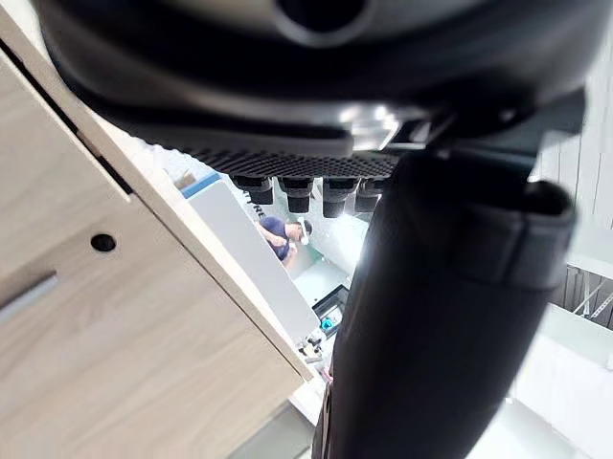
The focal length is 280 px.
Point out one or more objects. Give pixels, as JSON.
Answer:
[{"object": "person", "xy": [281, 235]}]

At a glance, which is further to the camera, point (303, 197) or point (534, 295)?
point (303, 197)

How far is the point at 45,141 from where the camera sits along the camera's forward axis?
244mm

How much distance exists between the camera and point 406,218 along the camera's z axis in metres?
0.046

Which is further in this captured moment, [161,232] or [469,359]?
[161,232]

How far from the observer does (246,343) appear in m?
0.439

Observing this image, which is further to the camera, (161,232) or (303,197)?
(161,232)

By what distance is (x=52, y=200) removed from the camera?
26.2 cm

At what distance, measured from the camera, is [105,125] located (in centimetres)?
27.9

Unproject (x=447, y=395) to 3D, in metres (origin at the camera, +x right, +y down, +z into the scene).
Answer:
(0.021, 0.024, 0.046)

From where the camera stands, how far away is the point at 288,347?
19.20 inches

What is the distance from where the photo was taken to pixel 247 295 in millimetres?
408

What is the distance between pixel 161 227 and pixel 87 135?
0.349 ft

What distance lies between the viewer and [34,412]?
0.328 m

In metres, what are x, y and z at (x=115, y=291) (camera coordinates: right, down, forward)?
(-0.227, 0.050, 0.322)

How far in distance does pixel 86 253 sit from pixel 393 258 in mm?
352

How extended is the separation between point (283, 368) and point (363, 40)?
527mm

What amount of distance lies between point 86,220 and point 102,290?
0.081 meters
